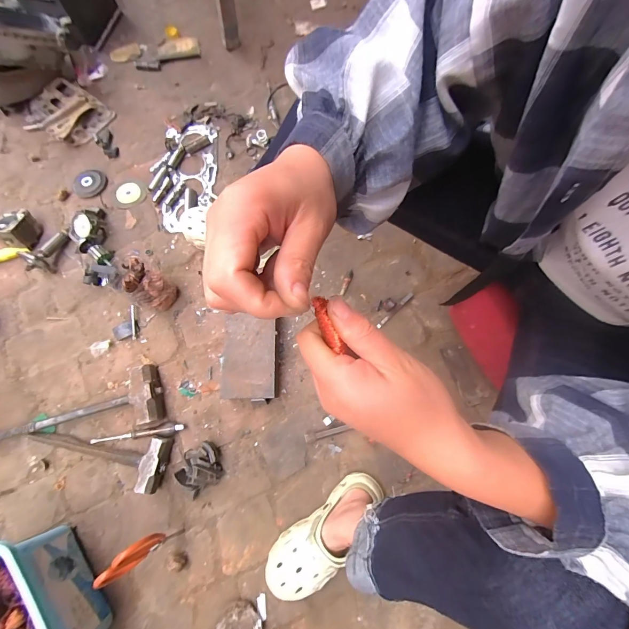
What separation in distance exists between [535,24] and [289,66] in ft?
0.58

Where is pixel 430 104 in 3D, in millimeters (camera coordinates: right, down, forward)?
(103, -186, 277)

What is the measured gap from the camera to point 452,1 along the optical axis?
225 mm

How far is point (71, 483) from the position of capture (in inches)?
26.47

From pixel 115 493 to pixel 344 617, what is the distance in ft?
1.73

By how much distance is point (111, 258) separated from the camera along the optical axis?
0.77m

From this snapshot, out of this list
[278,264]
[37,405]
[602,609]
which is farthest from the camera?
[37,405]

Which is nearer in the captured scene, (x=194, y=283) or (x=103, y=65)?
(x=194, y=283)

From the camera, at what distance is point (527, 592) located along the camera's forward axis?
22.0cm

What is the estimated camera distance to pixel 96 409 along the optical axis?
68.5cm

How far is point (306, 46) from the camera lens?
0.26 metres

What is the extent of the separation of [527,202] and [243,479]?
2.276 feet

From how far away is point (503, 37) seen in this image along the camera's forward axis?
215 millimetres

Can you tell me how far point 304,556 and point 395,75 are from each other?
724mm

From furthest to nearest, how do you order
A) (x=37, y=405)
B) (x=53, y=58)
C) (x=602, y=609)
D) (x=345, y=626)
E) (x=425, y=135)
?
(x=53, y=58)
(x=37, y=405)
(x=345, y=626)
(x=425, y=135)
(x=602, y=609)

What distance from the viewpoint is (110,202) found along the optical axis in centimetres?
82.4

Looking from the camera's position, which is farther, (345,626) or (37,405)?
(37,405)

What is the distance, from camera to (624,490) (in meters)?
0.19

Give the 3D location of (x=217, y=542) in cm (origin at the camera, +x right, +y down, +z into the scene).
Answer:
(-20.3, 47.5, 64.8)

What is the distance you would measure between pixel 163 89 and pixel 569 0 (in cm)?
103.8

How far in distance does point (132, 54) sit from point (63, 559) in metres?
1.28

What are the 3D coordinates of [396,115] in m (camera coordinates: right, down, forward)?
(0.063, -0.153, 0.239)

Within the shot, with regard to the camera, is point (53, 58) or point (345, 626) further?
point (53, 58)
